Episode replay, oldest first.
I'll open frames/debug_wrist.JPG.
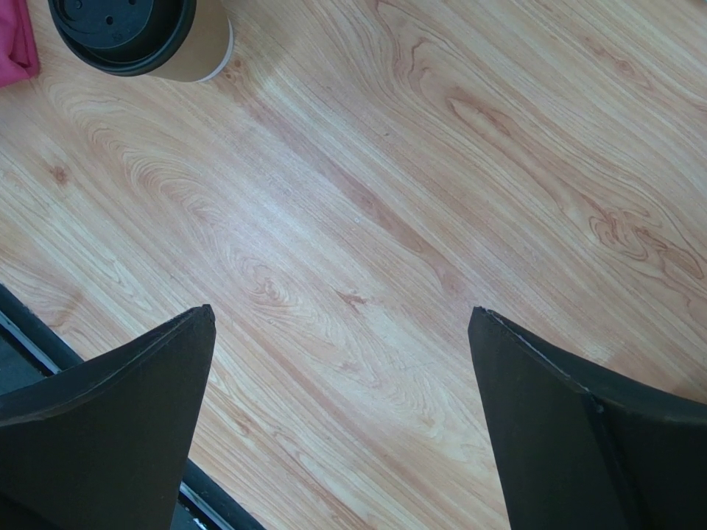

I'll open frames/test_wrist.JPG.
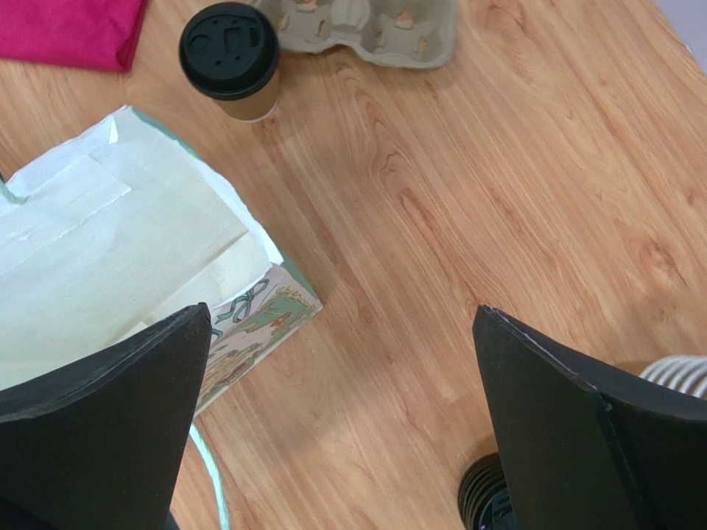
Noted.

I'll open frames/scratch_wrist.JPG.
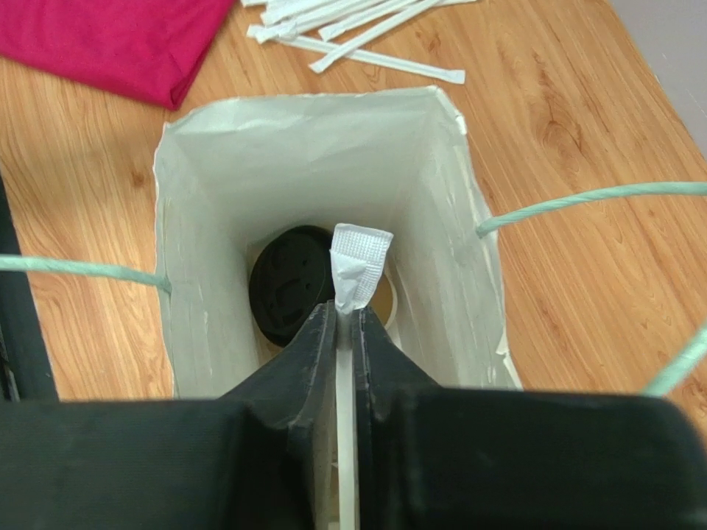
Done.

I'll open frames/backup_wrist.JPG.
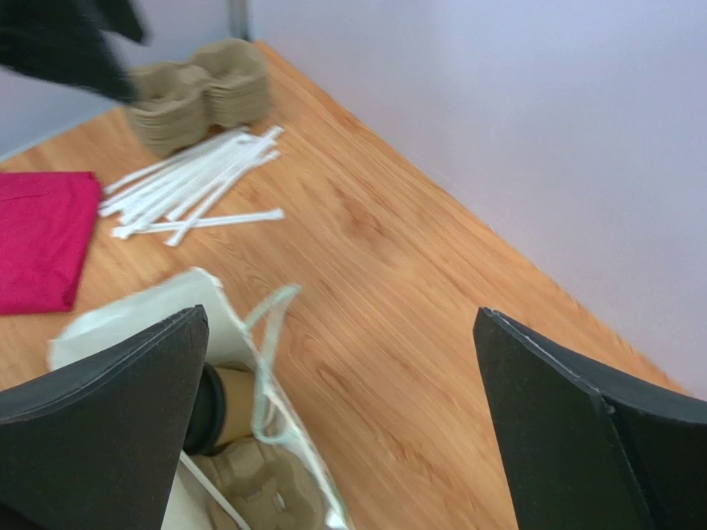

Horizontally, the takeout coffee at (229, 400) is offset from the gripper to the left.
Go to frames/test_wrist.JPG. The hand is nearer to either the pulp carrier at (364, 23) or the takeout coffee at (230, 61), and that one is the takeout coffee.
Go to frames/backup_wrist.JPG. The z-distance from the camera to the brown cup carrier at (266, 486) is twenty-one inches.
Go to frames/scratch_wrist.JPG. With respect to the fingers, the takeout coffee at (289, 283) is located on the left.
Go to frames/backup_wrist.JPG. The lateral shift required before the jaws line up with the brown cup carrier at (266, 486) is three inches left.
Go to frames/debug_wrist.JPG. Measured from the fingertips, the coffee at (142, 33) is eight inches away.
